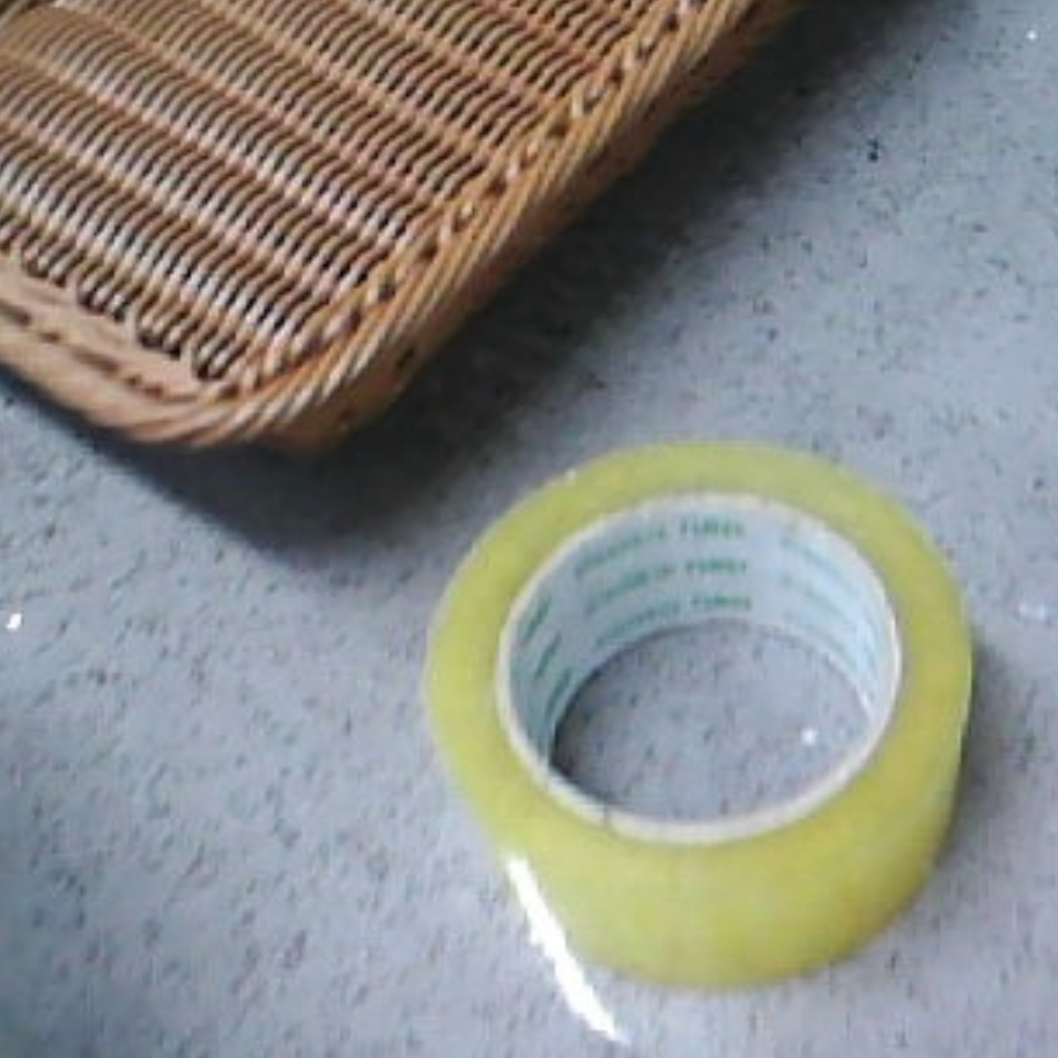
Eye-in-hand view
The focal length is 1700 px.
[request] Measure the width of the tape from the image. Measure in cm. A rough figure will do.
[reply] 11 centimetres
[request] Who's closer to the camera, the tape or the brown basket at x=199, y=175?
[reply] The tape
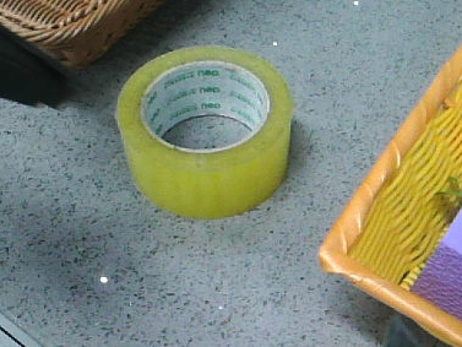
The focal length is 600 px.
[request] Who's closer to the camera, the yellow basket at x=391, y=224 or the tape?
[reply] The yellow basket
